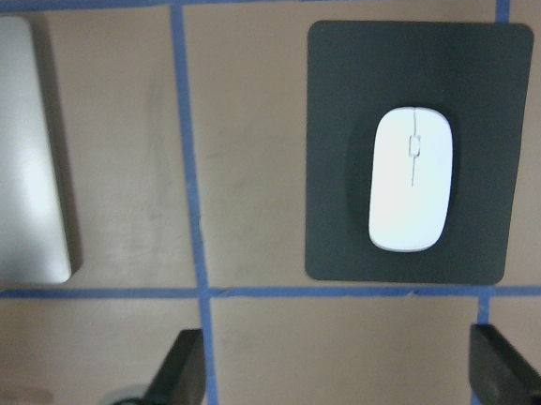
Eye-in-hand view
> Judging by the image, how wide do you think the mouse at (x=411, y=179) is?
Approximately 2.3 in.
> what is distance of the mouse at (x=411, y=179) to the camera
Approximately 12.8 in.
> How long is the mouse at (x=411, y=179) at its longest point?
Approximately 4.4 in.
